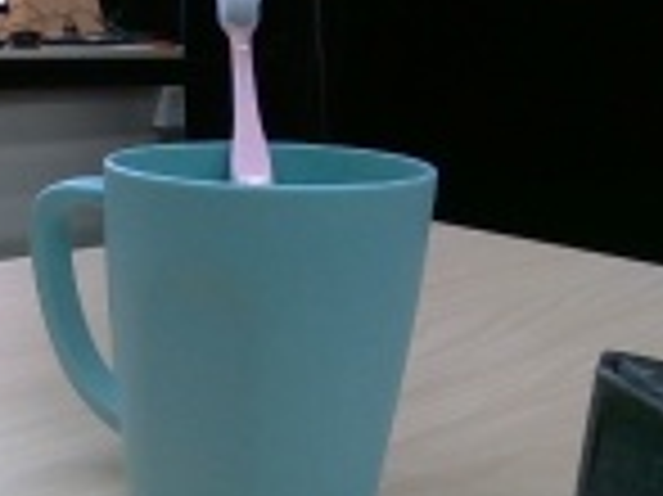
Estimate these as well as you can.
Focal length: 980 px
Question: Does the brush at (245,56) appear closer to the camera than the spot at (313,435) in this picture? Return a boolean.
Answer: False

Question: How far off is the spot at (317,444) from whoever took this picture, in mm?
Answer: 248 mm

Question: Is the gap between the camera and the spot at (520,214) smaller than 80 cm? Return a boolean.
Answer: False

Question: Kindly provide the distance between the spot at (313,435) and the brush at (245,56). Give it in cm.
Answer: 12.8 cm

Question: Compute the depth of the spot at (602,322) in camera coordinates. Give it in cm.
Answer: 51.6 cm

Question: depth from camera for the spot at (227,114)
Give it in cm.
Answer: 148.7 cm

